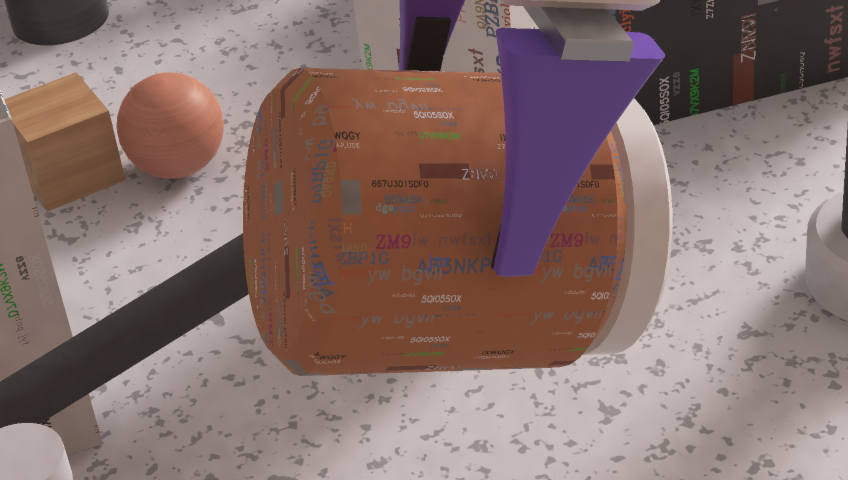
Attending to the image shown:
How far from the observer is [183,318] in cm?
72.9

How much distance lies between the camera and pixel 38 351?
81.1 cm

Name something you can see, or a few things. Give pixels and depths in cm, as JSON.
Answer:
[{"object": "jar", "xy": [421, 228], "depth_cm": 50.4}]

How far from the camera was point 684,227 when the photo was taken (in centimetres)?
93.8

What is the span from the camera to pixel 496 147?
517mm

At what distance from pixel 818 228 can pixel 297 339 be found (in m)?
0.42

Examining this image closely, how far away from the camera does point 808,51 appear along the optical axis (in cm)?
100.7

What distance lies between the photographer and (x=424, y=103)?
1.705 ft

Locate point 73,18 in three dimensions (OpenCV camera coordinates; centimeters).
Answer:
(-21.0, -13.3, 112.0)

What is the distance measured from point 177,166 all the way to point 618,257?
49.4cm

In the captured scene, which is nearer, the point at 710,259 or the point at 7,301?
the point at 7,301

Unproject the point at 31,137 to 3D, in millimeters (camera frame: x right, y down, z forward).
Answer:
(-204, -53, 972)

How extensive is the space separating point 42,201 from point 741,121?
1.233ft

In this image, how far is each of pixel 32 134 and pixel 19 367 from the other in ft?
0.65

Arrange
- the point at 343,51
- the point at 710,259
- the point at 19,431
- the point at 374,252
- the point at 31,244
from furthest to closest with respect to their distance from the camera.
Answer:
the point at 343,51
the point at 710,259
the point at 31,244
the point at 19,431
the point at 374,252

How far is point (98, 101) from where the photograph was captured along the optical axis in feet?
3.25

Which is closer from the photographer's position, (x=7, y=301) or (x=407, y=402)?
(x=7, y=301)

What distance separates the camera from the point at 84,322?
3.030ft
